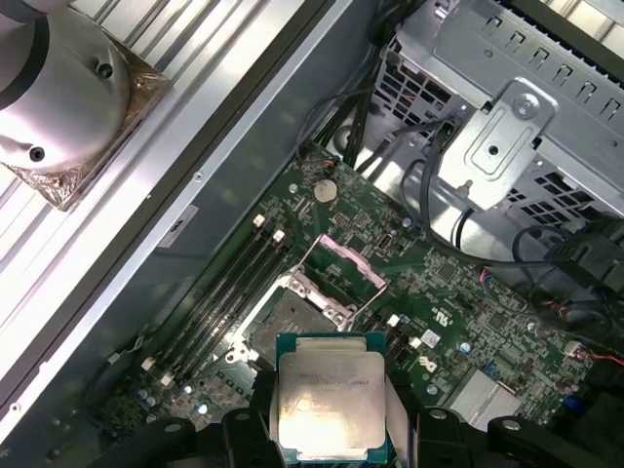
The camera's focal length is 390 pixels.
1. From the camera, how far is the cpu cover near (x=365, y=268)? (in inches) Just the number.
12.8
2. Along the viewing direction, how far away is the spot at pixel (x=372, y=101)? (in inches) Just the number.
13.6
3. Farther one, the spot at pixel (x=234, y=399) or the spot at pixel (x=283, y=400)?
spot at pixel (x=234, y=399)
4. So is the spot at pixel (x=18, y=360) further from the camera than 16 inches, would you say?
No.
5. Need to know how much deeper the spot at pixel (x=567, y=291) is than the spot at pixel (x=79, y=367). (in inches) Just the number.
2.8
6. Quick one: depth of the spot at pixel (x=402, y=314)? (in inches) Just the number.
12.6
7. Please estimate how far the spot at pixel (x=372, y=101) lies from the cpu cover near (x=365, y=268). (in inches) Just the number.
5.9
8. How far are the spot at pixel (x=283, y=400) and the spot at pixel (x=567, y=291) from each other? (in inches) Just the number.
10.6
